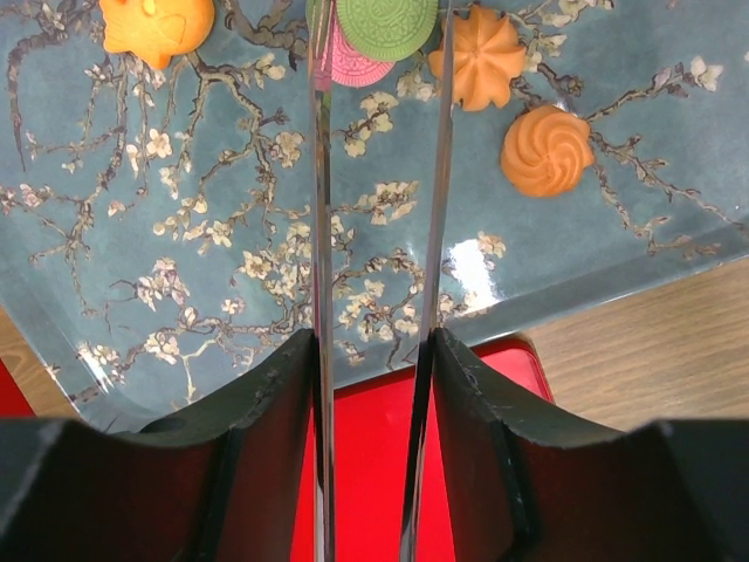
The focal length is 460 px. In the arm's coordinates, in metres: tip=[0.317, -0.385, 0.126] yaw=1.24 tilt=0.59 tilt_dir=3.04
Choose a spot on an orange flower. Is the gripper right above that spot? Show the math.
Orange flower: at (489, 57)
Where the gripper would land: (405, 258)
Gap right in the picture ≈ 0.038 m
Gap up in the picture ≈ 0.096 m
Picture right, in the arm's axes = (cos(yaw), sin(yaw)) = (cos(1.24), sin(1.24)) = (0.325, 0.946)
Picture up, in the arm's axes = (-sin(yaw), cos(yaw)) = (-0.946, 0.325)
Move = gap right × picture right + gap up × picture up = 0.038 × (0.325, 0.946) + 0.096 × (-0.946, 0.325) = (-0.078, 0.067) m
New position = tip + move = (0.317, -0.385) + (-0.078, 0.067) = (0.239, -0.318) m
Distance to move = √((-0.078)² + 0.067²) = 0.103 m
Lined up (within 0.02 m)? 0.103 ≥ 0.02, so no
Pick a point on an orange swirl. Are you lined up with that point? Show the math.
Orange swirl: at (547, 152)
Where the gripper would land: (405, 258)
Gap right in the picture ≈ 0.066 m
Gap up in the picture ≈ 0.055 m
Picture right, in the arm's axes = (cos(yaw), sin(yaw)) = (cos(1.24), sin(1.24)) = (0.325, 0.946)
Picture up, in the arm's axes = (-sin(yaw), cos(yaw)) = (-0.946, 0.325)
Move = gap right × picture right + gap up × picture up = 0.066 × (0.325, 0.946) + 0.055 × (-0.946, 0.325) = (-0.031, 0.080) m
New position = tip + move = (0.317, -0.385) + (-0.031, 0.080) = (0.286, -0.305) m
Distance to move = √((-0.031)² + 0.080²) = 0.086 m
Lined up (within 0.02 m)? 0.086 ≥ 0.02, so no
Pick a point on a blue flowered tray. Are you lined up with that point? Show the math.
Blue flowered tray: at (155, 187)
Where the gripper would land: (405, 258)
Gap right in the picture ≈ -0.144 m
Gap up in the picture ≈ 0.037 m
Picture right, in the arm's axes = (cos(yaw), sin(yaw)) = (cos(1.24), sin(1.24)) = (0.325, 0.946)
Picture up, in the arm's axes = (-sin(yaw), cos(yaw)) = (-0.946, 0.325)
Move = gap right × picture right + gap up × picture up = -0.144 × (0.325, 0.946) + 0.037 × (-0.946, 0.325) = (-0.082, -0.124) m
New position = tip + move = (0.317, -0.385) + (-0.082, -0.124) = (0.235, -0.509) m
Distance to move = √((-0.082)² + (-0.124)²) = 0.149 m
Lined up (within 0.02 m)? 0.149 ≥ 0.02, so no
